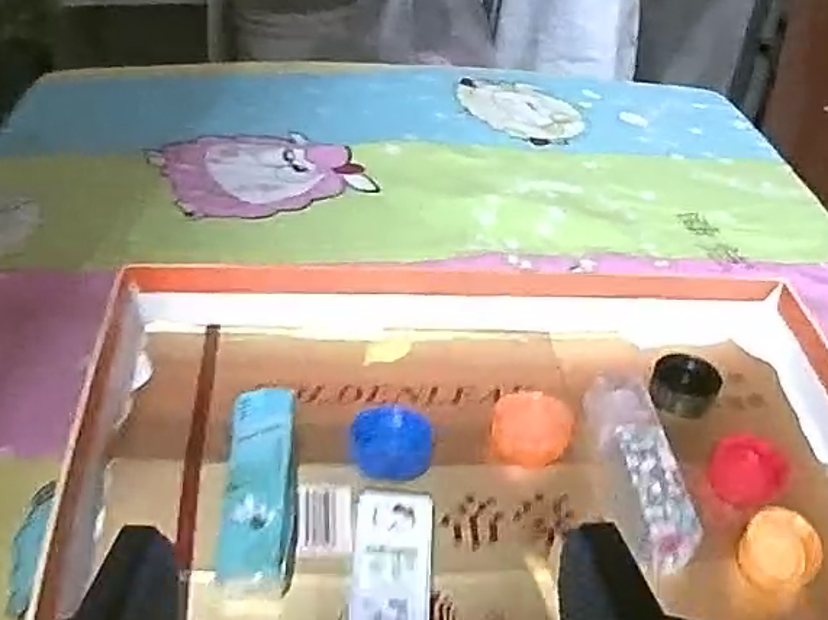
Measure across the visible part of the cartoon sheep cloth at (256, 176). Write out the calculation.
Physical size ~ 11.5 cm
Edges: (166, 179), (368, 174)
Size in pixels = sqrt((368 - 166)**2 + (179 - 174)**2) = 202 px
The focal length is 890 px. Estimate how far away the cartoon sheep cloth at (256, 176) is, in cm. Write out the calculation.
Depth = focal length * physical size / size in pixels = 890 * 11.5 / 202 = 50.7 cm
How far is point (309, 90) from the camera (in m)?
0.602
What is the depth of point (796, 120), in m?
1.064
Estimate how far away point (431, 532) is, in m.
0.281
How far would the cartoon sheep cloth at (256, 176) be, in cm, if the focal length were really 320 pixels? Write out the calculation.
Depth = focal length * physical size / size in pixels = 320 * 11.5 / 202 = 18.2 cm
